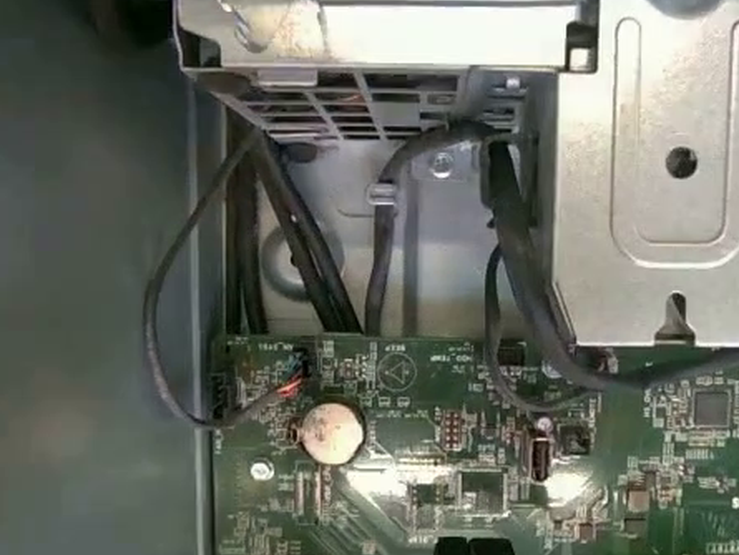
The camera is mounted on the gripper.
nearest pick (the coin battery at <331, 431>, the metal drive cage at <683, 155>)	The metal drive cage
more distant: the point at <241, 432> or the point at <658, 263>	The point at <241, 432>
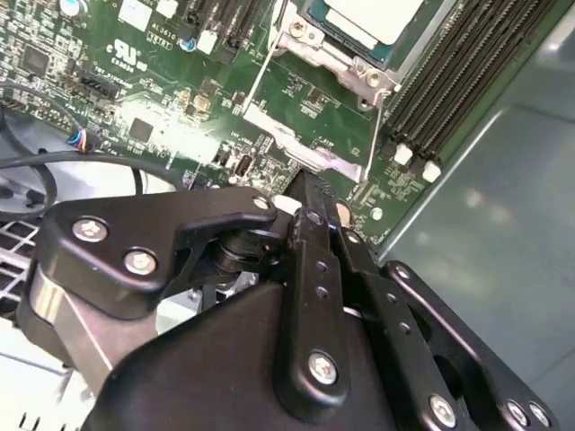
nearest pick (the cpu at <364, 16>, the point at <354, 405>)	The point at <354, 405>
